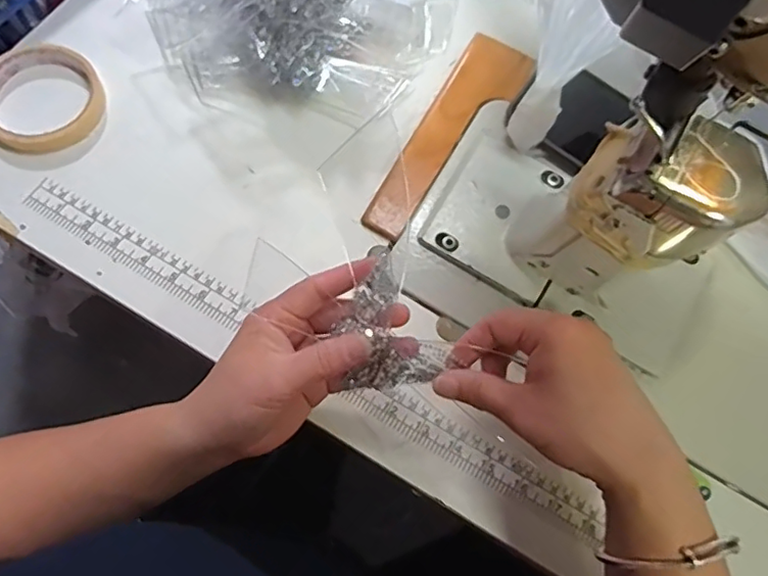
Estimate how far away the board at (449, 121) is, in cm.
47.8
